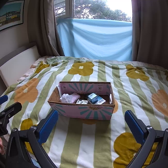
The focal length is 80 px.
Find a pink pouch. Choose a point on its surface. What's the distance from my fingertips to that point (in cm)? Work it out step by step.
Where the fingertips would meet: at (91, 110), depth ≈ 12.9 cm
Pink pouch: at (75, 98), depth ≈ 44.9 cm
Forward = object depth - fingertip depth = 44.9 - 12.9 = 32.0 cm
Right of the fingertips ≈ -8.9 cm
Down from the fingertips ≈ 1.9 cm
Total distance = sqrt(forward^2 + right^2 + down^2) = sqrt(32.0^2 + (-8.9)^2 + 1.9^2) = 33.3 cm
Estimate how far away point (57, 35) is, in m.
0.877
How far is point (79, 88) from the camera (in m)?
0.478
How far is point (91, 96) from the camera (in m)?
0.415
